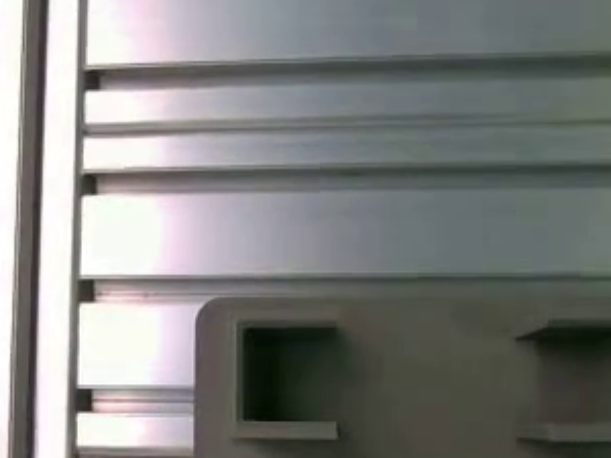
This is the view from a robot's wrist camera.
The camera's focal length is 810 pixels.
- What's the depth to the surface at <155, 298>? Tell me briefly.
- Close to 29.1 cm.
- What's the depth to the surface at <320, 127>? Tell me briefly.
- Close to 30.3 cm.
- What's the depth to the surface at <123, 37>? Tell me briefly.
- Close to 30.7 cm.
- What's the depth to the surface at <214, 385>? Tell me briefly.
- Close to 27.5 cm.
- What's the depth to the surface at <261, 17>? Tell me briefly.
- Close to 30.9 cm.
- What's the depth to the surface at <337, 369>? Tell me briefly.
- Close to 28.1 cm.
